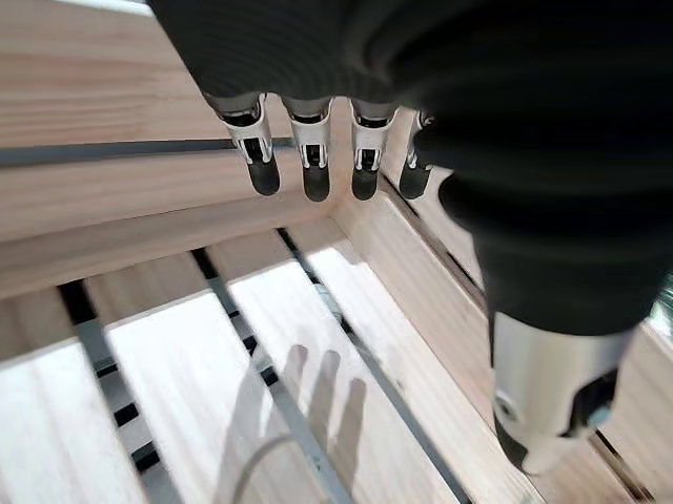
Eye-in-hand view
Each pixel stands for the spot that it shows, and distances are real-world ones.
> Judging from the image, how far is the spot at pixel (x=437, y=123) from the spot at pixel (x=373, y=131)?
Approximately 9.4 centimeters.
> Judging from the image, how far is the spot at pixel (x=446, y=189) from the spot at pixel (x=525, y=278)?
Approximately 2.2 centimeters.
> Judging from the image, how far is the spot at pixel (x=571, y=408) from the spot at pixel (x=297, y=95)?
Approximately 8.9 centimeters.
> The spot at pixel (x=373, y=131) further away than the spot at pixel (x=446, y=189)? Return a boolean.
True
